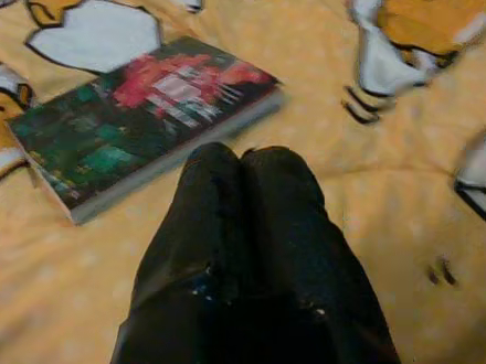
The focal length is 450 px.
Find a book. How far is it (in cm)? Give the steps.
Position in the image: (141, 116)
Endpoints: (41, 173), (237, 58)
Span in the image = √((237 - 41)² + (173 - 58)²) = 227 px
Actual span ≈ 18.9 cm
Distance = focal length · actual span / span in the image = 450 · 18.9 / 227 = 37.5 cm
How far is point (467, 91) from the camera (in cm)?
35.2
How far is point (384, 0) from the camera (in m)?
0.449
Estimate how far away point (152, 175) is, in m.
0.318
